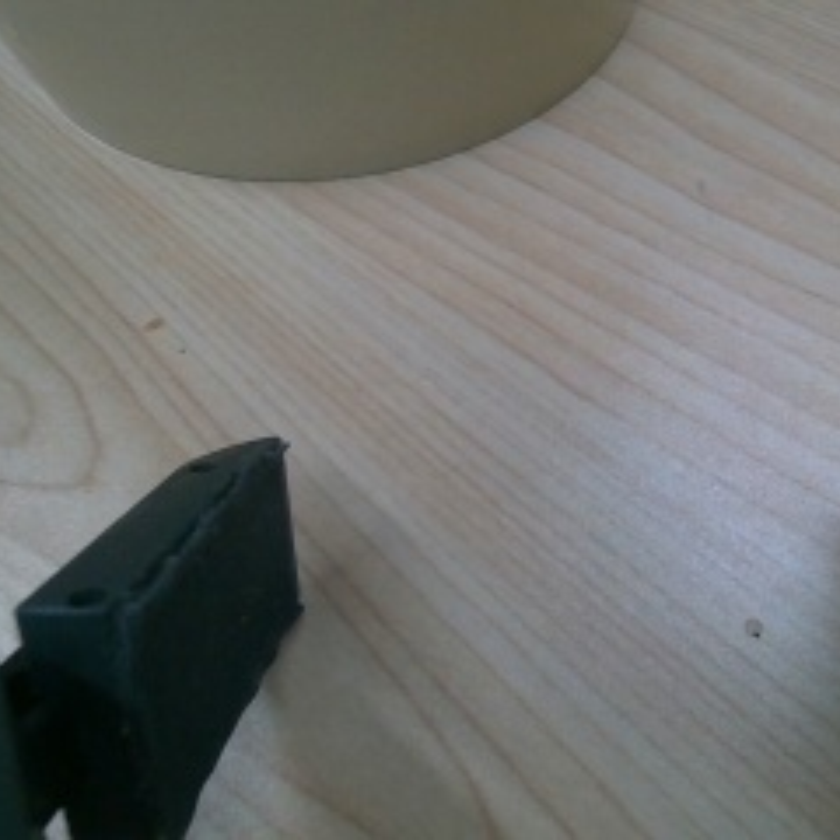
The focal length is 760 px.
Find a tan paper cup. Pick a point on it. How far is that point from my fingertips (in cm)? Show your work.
Where the fingertips would meet: at (594, 464), depth ≈ 11.2 cm
Tan paper cup: at (239, 89), depth ≈ 12.0 cm
Forward = object depth − fingertip depth = 12.0 − 11.2 = 0.8 cm
Right of the fingertips ≈ -5.5 cm
Down from the fingertips ≈ -5.9 cm
Total distance = √(forward² + right² + down²) = √(0.8² + (-5.5)² + (-5.9)²) = 8.1 cm
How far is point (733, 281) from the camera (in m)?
0.13
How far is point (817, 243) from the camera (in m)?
0.13
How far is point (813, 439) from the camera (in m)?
0.11
